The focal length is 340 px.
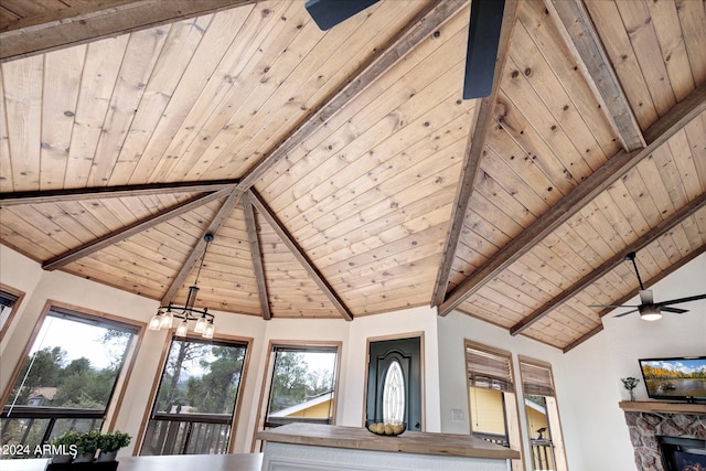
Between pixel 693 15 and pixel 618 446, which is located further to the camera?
pixel 618 446

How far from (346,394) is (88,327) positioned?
10.2ft

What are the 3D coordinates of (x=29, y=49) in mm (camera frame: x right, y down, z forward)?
(-1431, -824, 1514)

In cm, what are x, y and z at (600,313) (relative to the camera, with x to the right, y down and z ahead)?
(395, 125, 546)

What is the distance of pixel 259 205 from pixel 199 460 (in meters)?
2.16

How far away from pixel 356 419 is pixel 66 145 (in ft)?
12.7

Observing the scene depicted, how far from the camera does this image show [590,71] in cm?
227

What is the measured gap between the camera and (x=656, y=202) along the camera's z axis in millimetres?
3627

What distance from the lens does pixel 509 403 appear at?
4.64 m

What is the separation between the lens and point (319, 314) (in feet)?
16.0

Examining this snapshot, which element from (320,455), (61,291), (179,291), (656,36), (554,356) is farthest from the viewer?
(554,356)

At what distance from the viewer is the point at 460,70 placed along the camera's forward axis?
88.8 inches

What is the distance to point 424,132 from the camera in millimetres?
2676

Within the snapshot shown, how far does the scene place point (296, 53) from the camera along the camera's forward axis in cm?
195

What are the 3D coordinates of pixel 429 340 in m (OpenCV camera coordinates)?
(0.87, 1.18, 3.87)

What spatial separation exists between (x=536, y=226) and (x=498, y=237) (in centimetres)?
37

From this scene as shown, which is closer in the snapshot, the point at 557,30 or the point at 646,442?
the point at 557,30

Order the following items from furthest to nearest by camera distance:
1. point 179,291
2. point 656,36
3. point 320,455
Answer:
point 179,291, point 656,36, point 320,455

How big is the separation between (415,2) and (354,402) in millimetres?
4090

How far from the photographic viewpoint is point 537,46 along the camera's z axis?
7.24 feet

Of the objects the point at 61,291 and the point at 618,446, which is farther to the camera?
the point at 618,446

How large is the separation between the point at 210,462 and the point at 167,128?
2.16 m

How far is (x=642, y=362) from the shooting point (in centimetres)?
473
